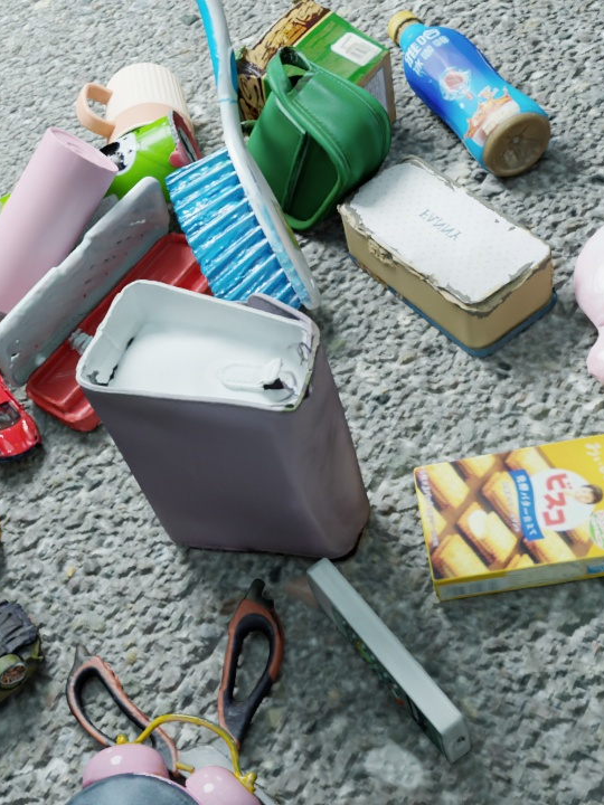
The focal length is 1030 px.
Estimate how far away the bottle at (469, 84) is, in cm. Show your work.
Edges: (393, 16), (537, 161)
True span ≈ 18.0 cm
Span in the image = √((537 - 393)² + (161 - 16)²) = 204 px
Depth = focal length · true span / span in the image = 1030 · 18.0 / 204 = 90.9 cm
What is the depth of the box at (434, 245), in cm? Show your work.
Edges: (365, 183), (536, 320)
True span ≈ 16.9 cm
Span in the image = √((536 - 365)² + (320 - 183)²) = 219 px
Depth = focal length · true span / span in the image = 1030 · 16.9 / 219 = 79.5 cm
